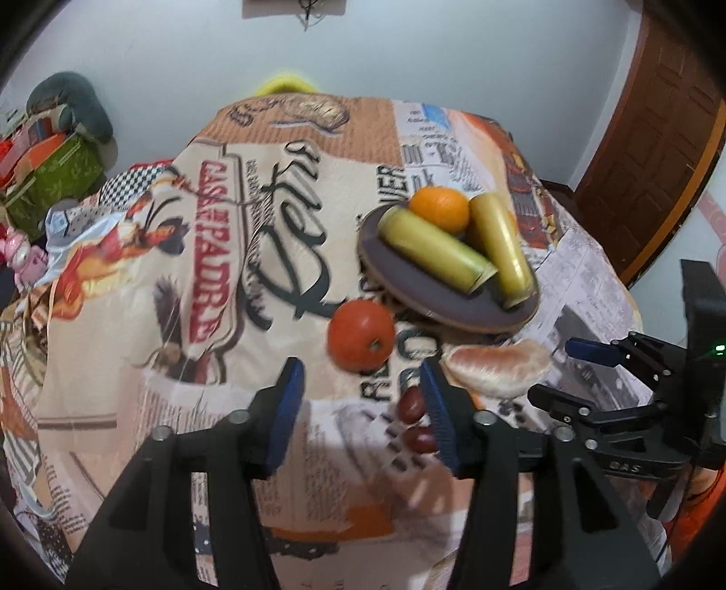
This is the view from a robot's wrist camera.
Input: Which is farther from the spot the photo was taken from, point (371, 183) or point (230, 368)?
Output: point (371, 183)
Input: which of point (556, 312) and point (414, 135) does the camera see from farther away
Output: point (414, 135)
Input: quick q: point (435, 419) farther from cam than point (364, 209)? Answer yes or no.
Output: no
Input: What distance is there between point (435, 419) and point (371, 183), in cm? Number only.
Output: 32.5
